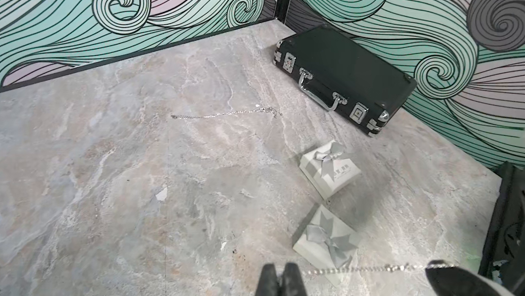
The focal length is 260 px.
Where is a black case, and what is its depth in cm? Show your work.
Location: (347, 75)
Edge pixels: (283, 39), (396, 110)
Apparent size = √((396 − 283)² + (110 − 39)²) = 133 px
Actual size ≈ 28.9 cm
Depth = focal length × actual size / apparent size = 260 × 28.9 / 133 = 56.5 cm
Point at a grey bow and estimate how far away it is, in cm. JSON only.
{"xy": [319, 233], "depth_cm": 35.0}
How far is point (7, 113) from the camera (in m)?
0.39
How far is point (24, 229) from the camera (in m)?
0.30
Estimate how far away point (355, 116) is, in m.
0.53
